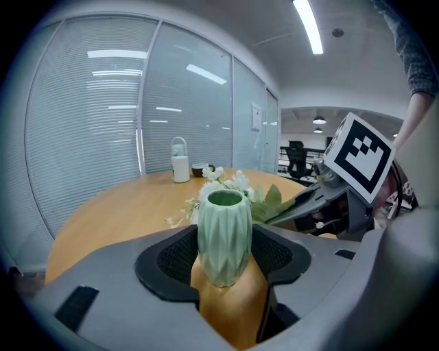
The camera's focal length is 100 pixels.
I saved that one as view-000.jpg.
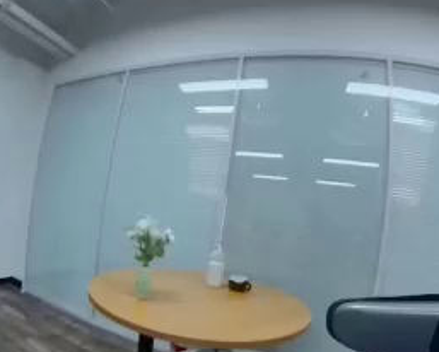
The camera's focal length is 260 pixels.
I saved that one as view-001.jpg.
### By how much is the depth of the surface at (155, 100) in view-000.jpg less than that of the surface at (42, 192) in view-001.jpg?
171.8 cm.

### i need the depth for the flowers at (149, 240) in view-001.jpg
89.7 cm.

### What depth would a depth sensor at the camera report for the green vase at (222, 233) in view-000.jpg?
7.0 cm.

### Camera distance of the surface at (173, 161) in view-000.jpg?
45.4 cm.

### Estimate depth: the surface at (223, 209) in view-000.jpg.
7.3 cm.

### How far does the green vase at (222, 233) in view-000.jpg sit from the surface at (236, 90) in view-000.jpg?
170.7 cm.

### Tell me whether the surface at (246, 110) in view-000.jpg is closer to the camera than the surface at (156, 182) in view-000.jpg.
Nope.

